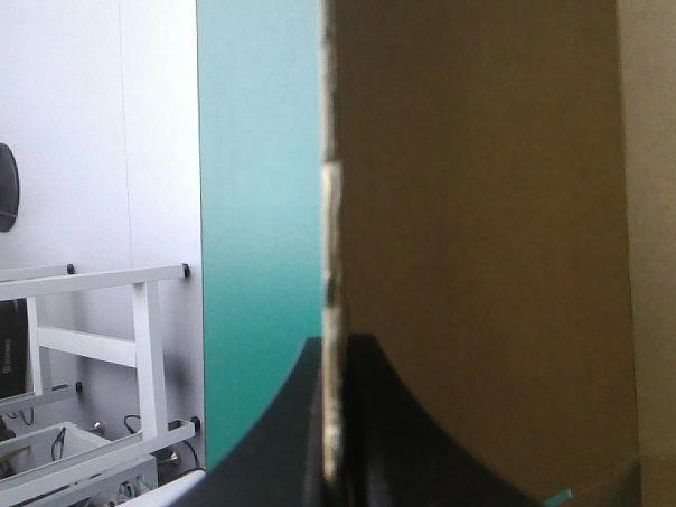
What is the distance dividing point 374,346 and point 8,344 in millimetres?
2886

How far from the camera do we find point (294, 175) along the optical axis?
1.673ft

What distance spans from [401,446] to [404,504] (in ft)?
0.047

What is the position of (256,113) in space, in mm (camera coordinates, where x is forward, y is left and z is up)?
(547, 81, 140)

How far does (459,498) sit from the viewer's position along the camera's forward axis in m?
0.064

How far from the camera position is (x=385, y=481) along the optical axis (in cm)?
6.8

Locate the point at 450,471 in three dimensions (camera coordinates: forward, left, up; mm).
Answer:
(70, -14, -27)

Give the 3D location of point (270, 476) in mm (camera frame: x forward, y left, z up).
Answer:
(70, 8, -28)

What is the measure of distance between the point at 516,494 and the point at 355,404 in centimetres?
3.4

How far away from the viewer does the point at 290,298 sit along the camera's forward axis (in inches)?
20.33

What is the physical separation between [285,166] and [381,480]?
466 mm

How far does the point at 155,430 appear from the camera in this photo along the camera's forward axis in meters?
1.706

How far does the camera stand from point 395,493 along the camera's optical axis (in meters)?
0.065

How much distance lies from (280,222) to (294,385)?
1.429 ft

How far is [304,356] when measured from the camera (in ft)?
0.349

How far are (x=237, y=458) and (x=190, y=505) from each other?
1.2 centimetres

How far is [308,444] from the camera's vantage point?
0.078 m

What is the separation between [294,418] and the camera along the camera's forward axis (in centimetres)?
8.5
